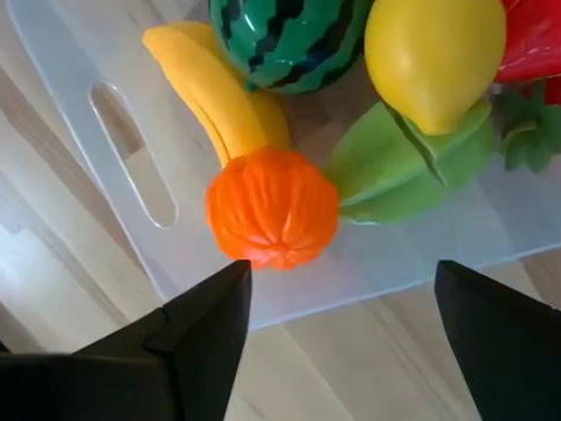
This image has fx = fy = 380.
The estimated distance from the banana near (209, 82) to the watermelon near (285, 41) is 0.044 m.
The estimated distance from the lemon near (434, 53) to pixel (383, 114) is 0.039 m.
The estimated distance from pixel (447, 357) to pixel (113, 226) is 0.210 m.
